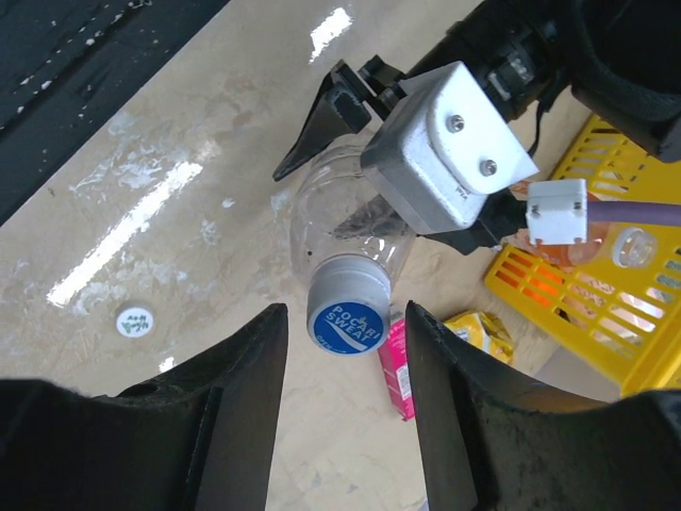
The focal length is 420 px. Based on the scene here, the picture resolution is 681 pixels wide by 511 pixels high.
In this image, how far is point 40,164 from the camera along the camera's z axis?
298 mm

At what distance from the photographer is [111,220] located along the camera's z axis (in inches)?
13.01

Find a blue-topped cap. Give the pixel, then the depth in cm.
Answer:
(350, 315), 14.4 cm

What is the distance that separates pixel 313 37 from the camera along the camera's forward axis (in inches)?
13.91

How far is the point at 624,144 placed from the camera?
0.487m

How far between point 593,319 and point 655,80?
321mm

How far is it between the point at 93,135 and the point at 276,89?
146 millimetres

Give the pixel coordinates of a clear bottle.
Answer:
(338, 218)

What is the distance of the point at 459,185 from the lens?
0.465ft

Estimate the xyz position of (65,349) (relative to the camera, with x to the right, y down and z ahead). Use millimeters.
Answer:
(-239, 74, 348)

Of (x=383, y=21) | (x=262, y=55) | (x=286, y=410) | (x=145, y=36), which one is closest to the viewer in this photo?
(x=145, y=36)

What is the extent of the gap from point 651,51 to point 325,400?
45.5 centimetres

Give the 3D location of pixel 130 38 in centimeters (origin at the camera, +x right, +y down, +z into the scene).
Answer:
(-15.7, -16.0, 29.6)

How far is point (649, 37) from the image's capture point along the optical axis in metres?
0.156

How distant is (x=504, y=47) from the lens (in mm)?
194

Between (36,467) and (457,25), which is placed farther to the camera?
(457,25)

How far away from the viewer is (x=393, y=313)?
1.601 ft

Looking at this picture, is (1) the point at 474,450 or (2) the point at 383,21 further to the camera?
(2) the point at 383,21

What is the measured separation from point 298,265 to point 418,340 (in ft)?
0.258
